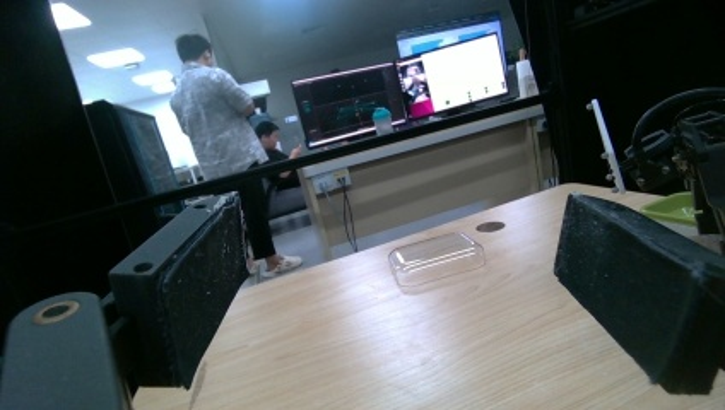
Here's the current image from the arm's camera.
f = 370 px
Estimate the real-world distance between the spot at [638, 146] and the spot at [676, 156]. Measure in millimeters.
around 29 millimeters
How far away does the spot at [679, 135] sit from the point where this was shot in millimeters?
around 287 millimeters
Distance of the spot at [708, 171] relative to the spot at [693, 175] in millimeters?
around 17 millimeters
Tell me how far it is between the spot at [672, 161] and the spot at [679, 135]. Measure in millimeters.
around 21 millimeters
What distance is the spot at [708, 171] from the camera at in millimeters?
around 267 millimeters
